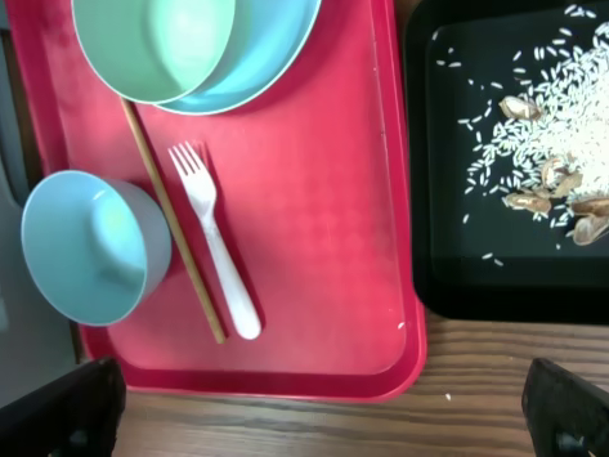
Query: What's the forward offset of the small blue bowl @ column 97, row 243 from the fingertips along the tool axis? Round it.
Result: Along where the gripper points, the separation between its tips and the small blue bowl @ column 97, row 243 is 25 cm.
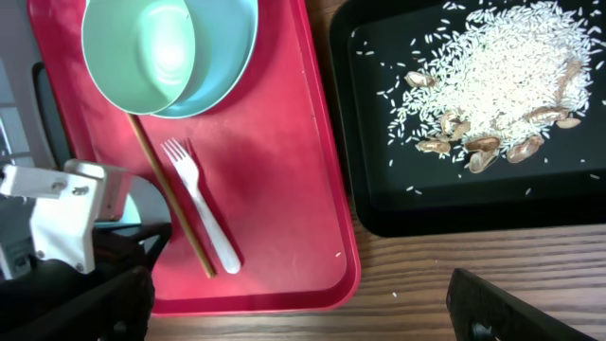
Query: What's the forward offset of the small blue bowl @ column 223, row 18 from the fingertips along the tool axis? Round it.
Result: Along where the gripper points, the separation between its tips and the small blue bowl @ column 223, row 18 is 24 cm.
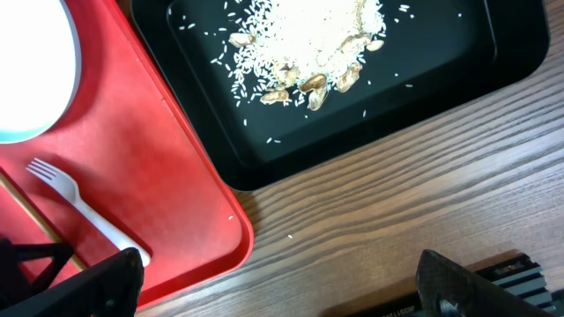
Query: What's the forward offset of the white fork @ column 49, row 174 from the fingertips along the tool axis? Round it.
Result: Along where the gripper points, the separation between its tips and the white fork @ column 49, row 174 is 19 cm.
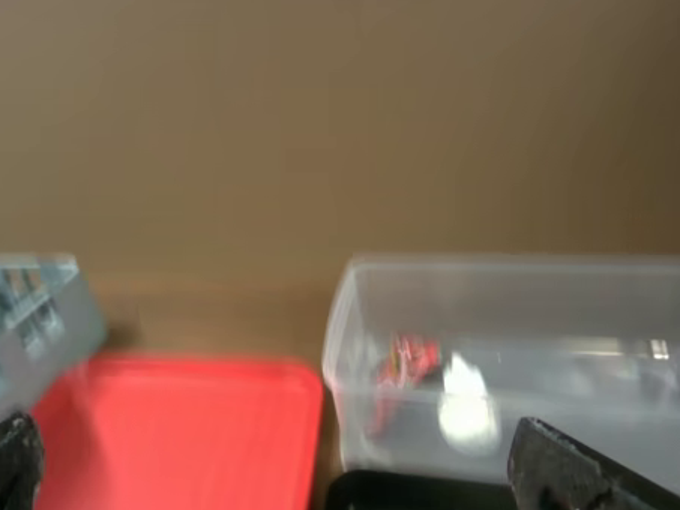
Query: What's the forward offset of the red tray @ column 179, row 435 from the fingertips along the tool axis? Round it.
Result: Along where the gripper points, the separation between its tips and the red tray @ column 179, row 435 is 28 cm.
